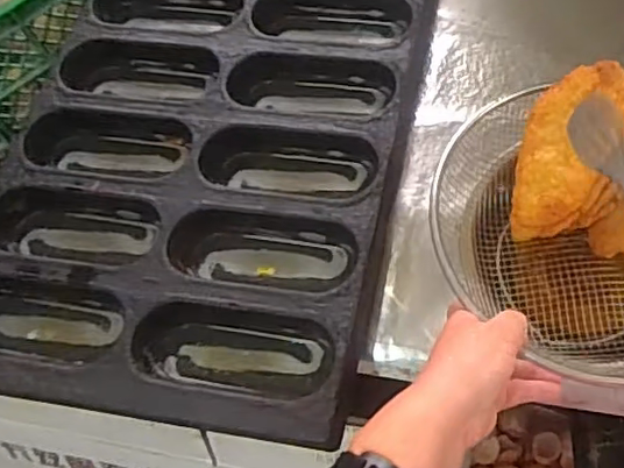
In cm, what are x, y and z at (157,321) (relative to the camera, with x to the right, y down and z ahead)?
(-13.7, 7.9, 66.4)

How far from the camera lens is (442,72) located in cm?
75.4

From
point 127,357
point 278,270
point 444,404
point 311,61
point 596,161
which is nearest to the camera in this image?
point 444,404

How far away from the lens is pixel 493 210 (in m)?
0.578

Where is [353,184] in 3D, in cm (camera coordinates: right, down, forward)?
(4.5, -5.2, 70.7)

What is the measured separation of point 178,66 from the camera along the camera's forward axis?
83.4cm

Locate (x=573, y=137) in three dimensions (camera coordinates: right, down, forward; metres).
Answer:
(0.198, -0.073, 0.488)

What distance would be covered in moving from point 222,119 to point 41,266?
0.219 metres

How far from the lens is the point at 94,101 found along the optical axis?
2.524ft

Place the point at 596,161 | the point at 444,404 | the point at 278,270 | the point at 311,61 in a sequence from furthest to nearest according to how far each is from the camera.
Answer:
the point at 311,61
the point at 278,270
the point at 596,161
the point at 444,404

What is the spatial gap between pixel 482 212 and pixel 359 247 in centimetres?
11.8

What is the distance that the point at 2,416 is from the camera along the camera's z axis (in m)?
1.178

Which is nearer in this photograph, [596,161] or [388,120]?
[596,161]

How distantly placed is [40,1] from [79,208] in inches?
14.82

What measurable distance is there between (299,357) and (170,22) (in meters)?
0.499

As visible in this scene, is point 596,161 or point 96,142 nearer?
point 596,161

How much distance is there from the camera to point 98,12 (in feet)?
2.890

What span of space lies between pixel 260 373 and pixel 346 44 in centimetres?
35.9

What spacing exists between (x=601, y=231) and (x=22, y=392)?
0.524 m

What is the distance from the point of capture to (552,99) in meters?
0.515

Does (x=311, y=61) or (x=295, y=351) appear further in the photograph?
(x=311, y=61)

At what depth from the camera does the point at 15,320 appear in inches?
29.17

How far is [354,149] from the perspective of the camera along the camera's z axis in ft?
2.273
